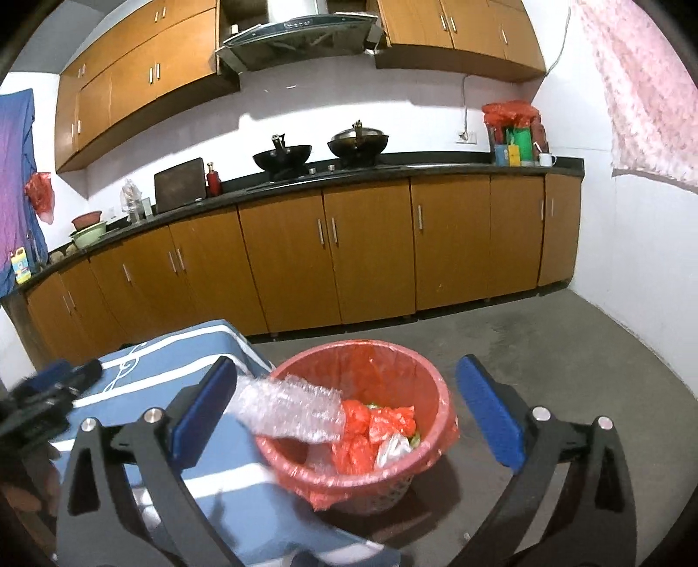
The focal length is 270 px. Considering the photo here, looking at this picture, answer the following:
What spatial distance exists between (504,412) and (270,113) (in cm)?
178.7

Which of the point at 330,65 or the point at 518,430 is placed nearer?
the point at 518,430

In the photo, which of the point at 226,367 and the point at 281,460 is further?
the point at 281,460

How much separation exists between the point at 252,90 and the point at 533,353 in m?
2.130

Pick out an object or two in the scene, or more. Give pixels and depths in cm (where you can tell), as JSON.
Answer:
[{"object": "range hood", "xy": [296, 37]}, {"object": "grey concrete floor", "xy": [545, 340], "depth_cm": 100.4}, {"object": "black counter", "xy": [436, 168], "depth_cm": 103.6}, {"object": "bin", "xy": [361, 418], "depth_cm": 36.6}, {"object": "wrap", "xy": [292, 408], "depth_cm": 31.5}]

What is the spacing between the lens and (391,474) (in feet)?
0.746

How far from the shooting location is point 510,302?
4.452 feet

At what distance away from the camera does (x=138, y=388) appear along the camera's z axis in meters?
0.375

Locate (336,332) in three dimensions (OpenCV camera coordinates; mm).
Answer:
(-56, 249, 1376)

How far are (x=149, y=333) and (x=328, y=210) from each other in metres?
1.286

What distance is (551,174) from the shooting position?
1030 mm

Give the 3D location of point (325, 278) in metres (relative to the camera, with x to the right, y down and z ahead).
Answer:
(-0.101, -0.030, 1.223)

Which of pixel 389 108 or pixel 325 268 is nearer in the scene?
pixel 325 268

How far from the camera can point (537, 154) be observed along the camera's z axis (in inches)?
48.02

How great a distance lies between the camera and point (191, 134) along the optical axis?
1.366 meters

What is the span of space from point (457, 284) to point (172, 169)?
6.279ft

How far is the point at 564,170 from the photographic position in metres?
1.018

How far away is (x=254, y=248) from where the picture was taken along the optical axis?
1.143 m
